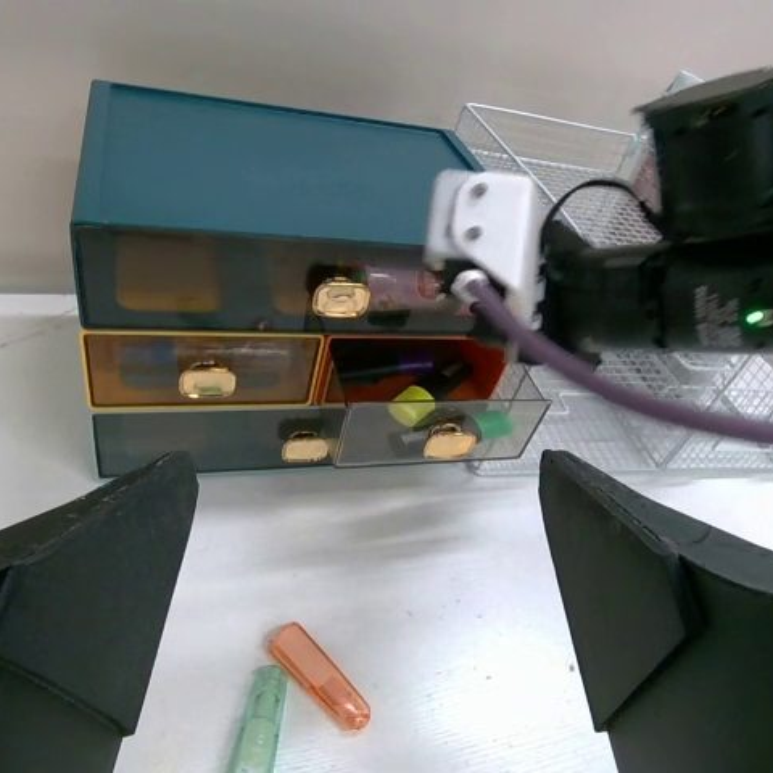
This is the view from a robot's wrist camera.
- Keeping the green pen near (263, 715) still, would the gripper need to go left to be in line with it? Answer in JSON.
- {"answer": true}
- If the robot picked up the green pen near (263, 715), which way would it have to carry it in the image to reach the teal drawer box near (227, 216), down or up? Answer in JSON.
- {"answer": "up"}
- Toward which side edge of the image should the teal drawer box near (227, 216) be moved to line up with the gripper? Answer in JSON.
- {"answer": "right"}
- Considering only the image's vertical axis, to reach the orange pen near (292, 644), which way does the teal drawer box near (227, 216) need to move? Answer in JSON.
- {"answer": "down"}
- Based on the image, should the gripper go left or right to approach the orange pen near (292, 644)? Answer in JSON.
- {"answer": "left"}
